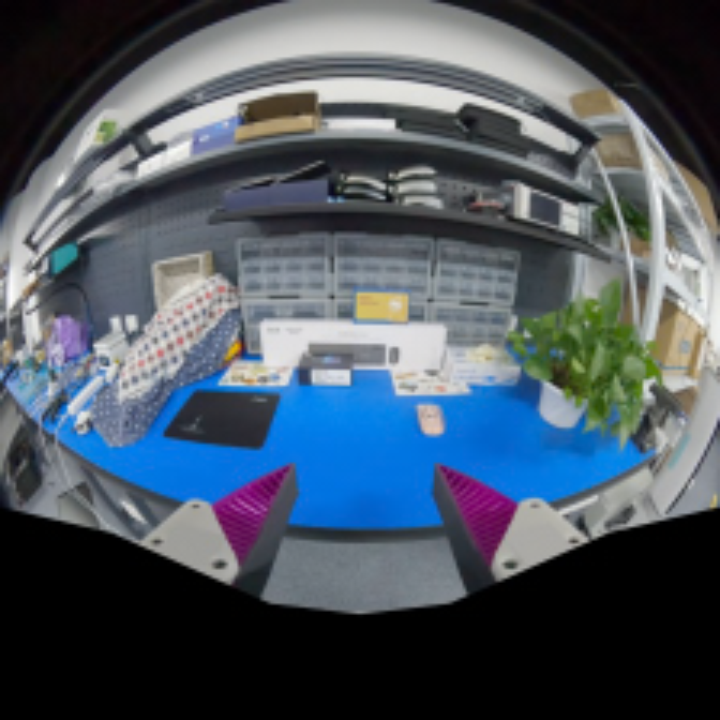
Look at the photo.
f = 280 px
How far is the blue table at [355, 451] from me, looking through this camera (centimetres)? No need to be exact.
~53 cm
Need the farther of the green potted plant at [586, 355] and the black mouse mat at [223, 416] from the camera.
The black mouse mat
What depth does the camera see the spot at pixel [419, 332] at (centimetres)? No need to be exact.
~79 cm
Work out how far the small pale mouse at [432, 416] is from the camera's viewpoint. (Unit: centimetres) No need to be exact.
~60 cm
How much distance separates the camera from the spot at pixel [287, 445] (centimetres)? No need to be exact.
~53 cm
